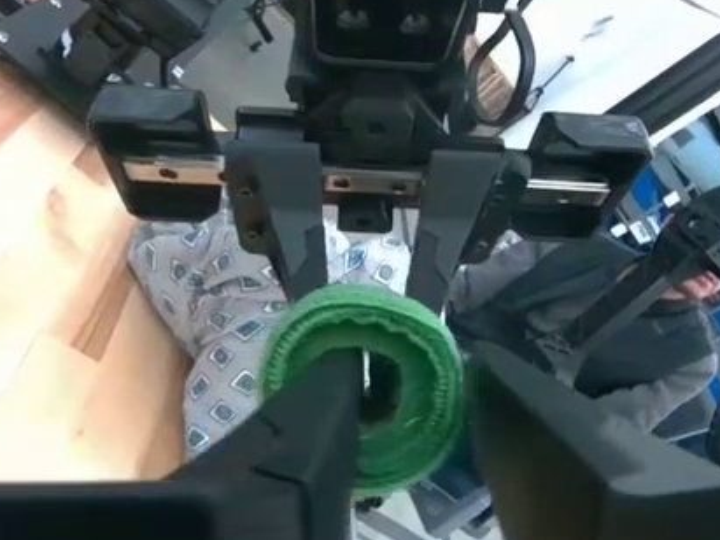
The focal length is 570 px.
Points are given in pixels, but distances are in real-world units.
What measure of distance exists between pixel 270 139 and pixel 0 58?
421 mm

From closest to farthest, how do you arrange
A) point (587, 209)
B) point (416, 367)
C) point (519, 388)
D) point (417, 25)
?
point (519, 388) → point (416, 367) → point (417, 25) → point (587, 209)

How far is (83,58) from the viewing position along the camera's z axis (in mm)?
471

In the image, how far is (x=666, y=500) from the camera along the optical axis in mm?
48

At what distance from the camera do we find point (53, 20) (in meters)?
0.478

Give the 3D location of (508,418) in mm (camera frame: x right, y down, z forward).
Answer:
(22, 22, 83)

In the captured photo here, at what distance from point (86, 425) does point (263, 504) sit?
36.3 centimetres

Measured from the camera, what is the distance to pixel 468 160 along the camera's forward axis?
187 mm

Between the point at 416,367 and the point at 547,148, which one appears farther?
the point at 547,148

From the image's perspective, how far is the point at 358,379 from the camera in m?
0.094

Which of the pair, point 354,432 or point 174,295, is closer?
point 354,432

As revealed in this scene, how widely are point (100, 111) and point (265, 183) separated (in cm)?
5.8

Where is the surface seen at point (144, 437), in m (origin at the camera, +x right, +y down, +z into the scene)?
(-0.146, 0.114, 0.387)

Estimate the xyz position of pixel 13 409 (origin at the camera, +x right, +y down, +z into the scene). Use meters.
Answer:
(-0.201, 0.081, 0.329)

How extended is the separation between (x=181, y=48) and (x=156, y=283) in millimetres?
184

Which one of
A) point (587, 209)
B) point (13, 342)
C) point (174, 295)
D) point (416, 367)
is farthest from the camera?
point (174, 295)

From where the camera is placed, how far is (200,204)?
213 millimetres

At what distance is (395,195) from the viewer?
20.3 centimetres

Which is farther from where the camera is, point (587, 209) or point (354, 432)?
point (587, 209)

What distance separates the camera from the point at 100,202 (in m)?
0.478

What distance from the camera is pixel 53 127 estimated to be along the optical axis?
0.481 meters

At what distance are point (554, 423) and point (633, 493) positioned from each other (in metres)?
0.017

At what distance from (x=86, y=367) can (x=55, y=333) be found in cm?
3.0
